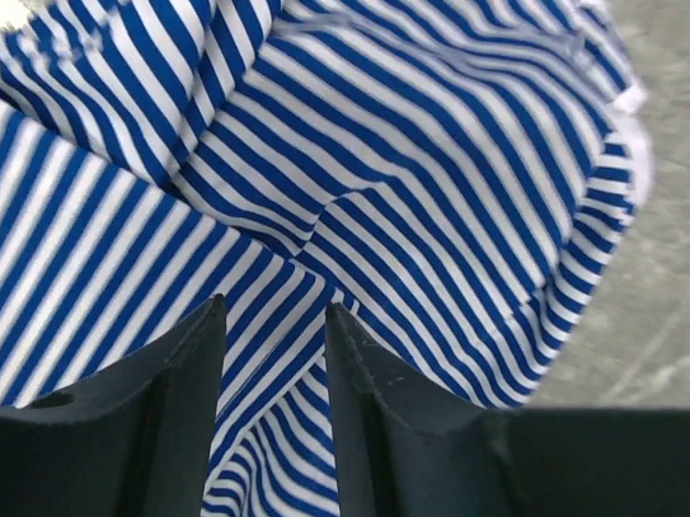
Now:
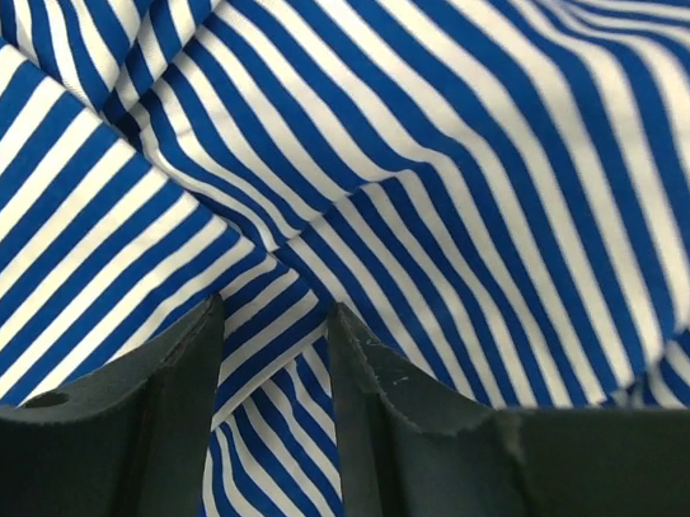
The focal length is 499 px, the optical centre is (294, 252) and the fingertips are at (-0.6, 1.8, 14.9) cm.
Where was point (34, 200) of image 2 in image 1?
[111, 260]
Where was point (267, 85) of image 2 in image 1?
[271, 140]
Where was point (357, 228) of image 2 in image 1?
[351, 227]
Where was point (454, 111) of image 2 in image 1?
[406, 137]
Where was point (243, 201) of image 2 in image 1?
[267, 224]
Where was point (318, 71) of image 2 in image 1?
[306, 125]
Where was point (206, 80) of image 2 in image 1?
[226, 146]
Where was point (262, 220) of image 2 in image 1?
[284, 234]
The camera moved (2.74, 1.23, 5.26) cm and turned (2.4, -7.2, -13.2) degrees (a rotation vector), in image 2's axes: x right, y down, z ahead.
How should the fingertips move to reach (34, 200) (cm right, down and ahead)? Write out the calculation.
Match in image 1: (111, 260)
Lens distortion: small
Corrected for the turn = (111, 260) rotated by (-2.4, 7.2, 13.2) degrees = (179, 247)
Parallax in x = 179 - 34 = 145 px
Pixels from centre = 179 - 294 = -115 px
Depth = (focal length * move right - pixels from centre * move ahead) / parallax = (499 * 2.74 - (-115) * 5.26) / 145 = (1367.26 - (-604.9)) / 145 = 1972.16 / 145 = 13.6 cm
Right of the camera = (x - centre x) * depth / focal length = (34 - 294) * 13.6 / 499 = -7.1 cm
Down from the camera = (y - centre y) * depth / focal length = (200 - 252) * 13.6 / 499 = -1.4 cm
From the fingertips = (right, down, depth) - fingertips = (-7.1, -1.4, 13.6) - (-0.6, 1.8, 14.9) = (-6.5, -3.2, -1.3) cm
Between the fingers? no
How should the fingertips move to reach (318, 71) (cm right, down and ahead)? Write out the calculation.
Match in image 1: (306, 125)
Lens distortion: small
Corrected for the turn = (306, 125) rotated by (-2.4, 7.2, 13.2) degrees = (395, 159)
Parallax in y = 159 - 71 = 88 px
Pixels from centre = 159 - 252 = -93 px
Depth = (focal length * move down - pixels from centre * move ahead) / parallax = (499 * 1.23 - (-93) * 5.26) / 88 = (613.77 - (-489.18)) / 88 = 1102.95 / 88 = 12.5 cm
Right of the camera = (x - centre x) * depth / focal length = (318 - 294) * 12.5 / 499 = 0.6 cm
Down from the camera = (y - centre y) * depth / focal length = (71 - 252) * 12.5 / 499 = -4.5 cm
From the fingertips = (right, down, depth) - fingertips = (0.6, -4.5, 12.5) - (-0.6, 1.8, 14.9) = (1.2, -6.3, -2.4) cm
Between the fingers? no
